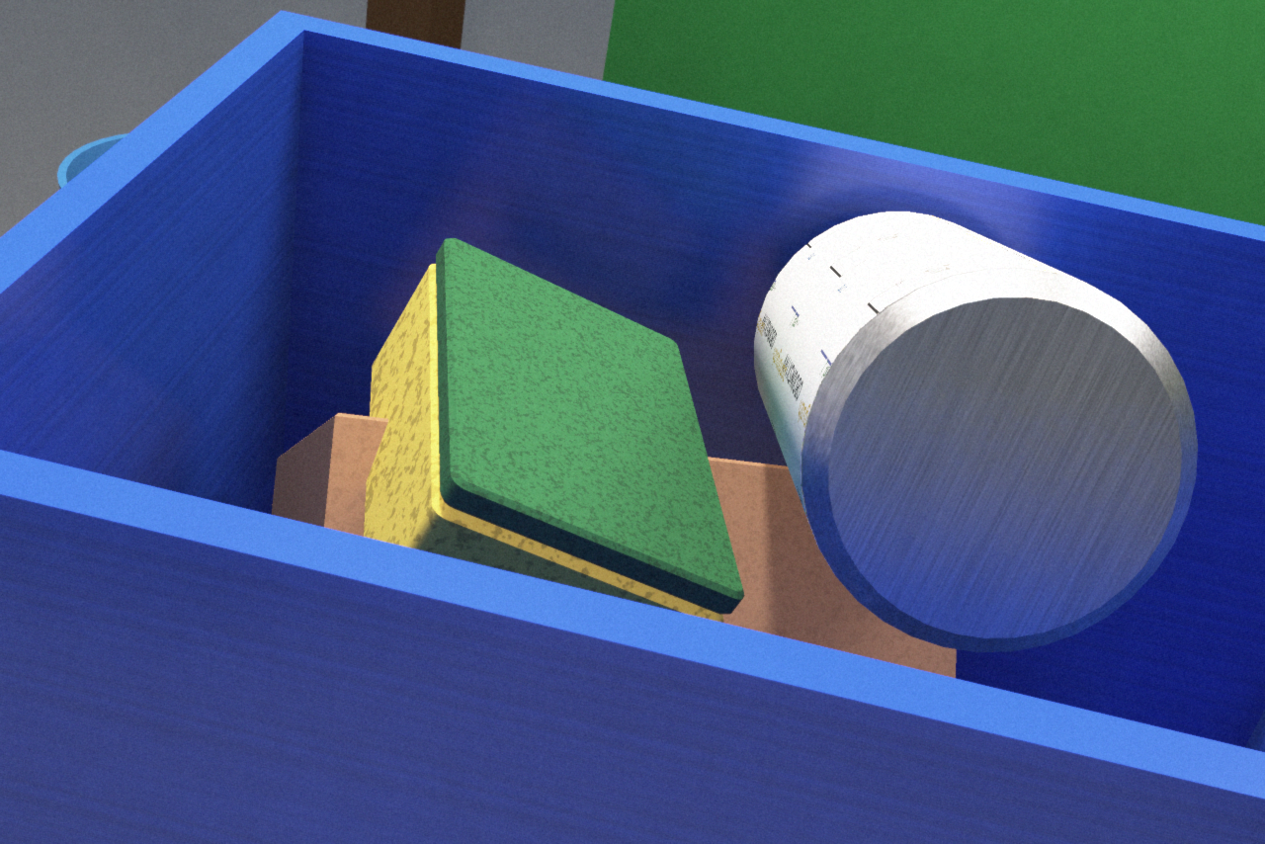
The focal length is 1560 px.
Along the camera's viewing axis, point [961, 351] is 252 mm out.
Along the camera's viewing axis, the can near [972, 432] is 254 mm out.
Along the camera's viewing axis, the sponge near [545, 442] is 289 mm out.
Along the camera's viewing axis, point [375, 347] is 416 mm out.
